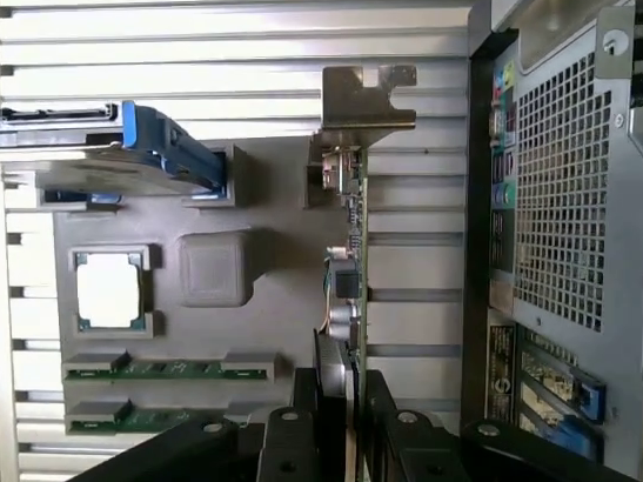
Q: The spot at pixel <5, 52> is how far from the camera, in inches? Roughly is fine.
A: 13 inches
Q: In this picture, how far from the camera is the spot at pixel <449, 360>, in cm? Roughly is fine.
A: 33 centimetres
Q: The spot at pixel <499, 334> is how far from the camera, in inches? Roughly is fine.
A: 12 inches
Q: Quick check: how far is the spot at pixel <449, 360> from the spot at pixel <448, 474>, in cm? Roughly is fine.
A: 26 centimetres
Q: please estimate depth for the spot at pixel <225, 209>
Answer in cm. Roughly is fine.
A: 32 centimetres
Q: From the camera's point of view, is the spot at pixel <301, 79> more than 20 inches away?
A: Nope
